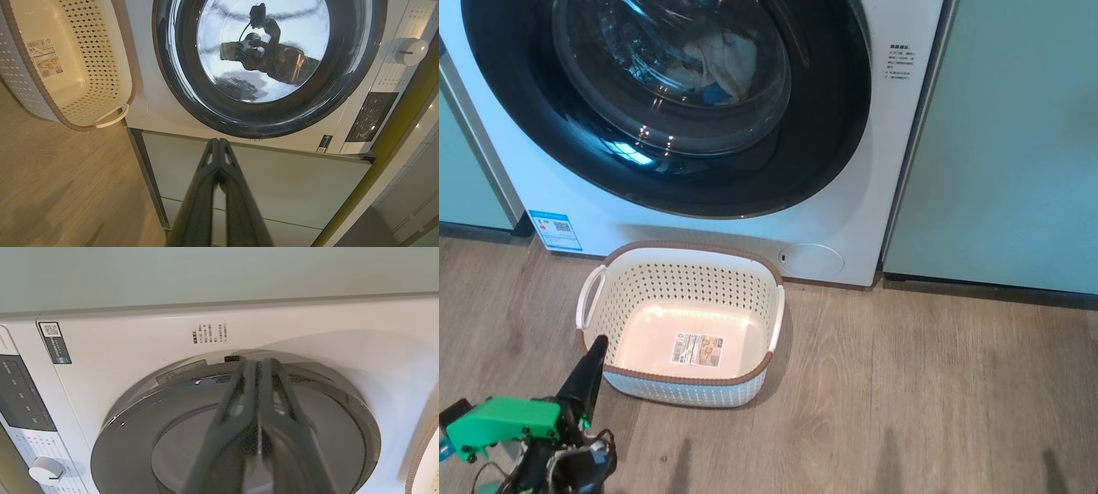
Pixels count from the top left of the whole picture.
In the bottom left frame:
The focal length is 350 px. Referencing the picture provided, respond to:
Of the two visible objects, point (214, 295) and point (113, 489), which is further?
point (113, 489)

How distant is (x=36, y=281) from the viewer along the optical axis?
40.7 centimetres

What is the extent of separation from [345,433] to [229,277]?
310 mm

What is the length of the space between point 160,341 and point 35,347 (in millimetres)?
155

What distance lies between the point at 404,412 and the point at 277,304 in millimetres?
322

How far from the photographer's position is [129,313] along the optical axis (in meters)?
0.44

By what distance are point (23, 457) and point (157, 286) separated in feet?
1.34

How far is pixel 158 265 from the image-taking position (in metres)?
0.40

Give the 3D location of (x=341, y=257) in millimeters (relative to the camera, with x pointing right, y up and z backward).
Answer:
(144, 134, -394)

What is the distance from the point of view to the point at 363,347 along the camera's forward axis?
0.48 m

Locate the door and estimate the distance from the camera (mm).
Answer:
[150, 427], 542 mm

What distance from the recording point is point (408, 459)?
0.67 m

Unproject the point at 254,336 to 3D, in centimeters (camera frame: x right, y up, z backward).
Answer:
(4.5, 4.5, -46.4)

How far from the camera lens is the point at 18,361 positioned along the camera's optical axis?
0.49 m

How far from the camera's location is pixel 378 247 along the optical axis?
38.6 centimetres

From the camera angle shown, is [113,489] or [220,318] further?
[113,489]

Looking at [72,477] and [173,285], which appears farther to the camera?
[72,477]

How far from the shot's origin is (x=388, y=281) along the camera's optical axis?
0.41m
